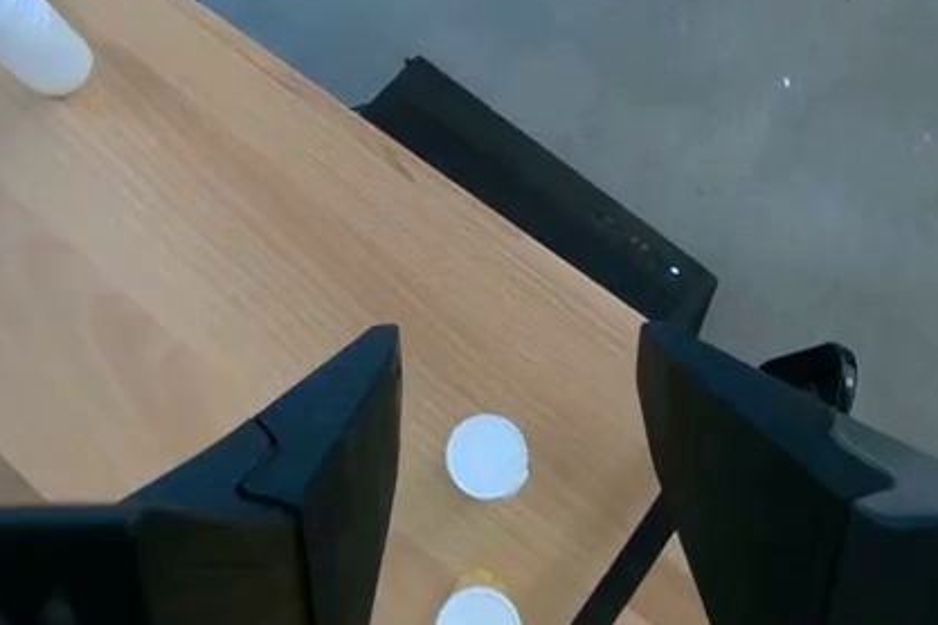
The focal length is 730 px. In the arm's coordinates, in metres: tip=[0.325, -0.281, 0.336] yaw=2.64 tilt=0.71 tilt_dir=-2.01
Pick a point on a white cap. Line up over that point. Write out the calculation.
White cap: at (484, 444)
Spot straight below the gripper: (517, 428)
Gap right in the picture ≈ -0.011 m
Gap up in the picture ≈ -0.005 m
Picture right, in the arm's axes = (cos(yaw), sin(yaw)) = (cos(2.64), sin(2.64)) = (-0.877, 0.481)
Picture up, in the arm's axes = (-sin(yaw), cos(yaw)) = (-0.481, -0.877)
Move = gap right × picture right + gap up × picture up = -0.011 × (-0.877, 0.481) + (-0.005) × (-0.481, -0.877) = (0.012, -0.001) m
Goal = tip + move = (0.325, -0.281) + (0.012, -0.001) = (0.337, -0.282) m
Distance to move = √(0.012² + (-0.001)²) = 0.012 m
Lined up to begin with (within 0.02 m)? 0.012 < 0.02, so yes
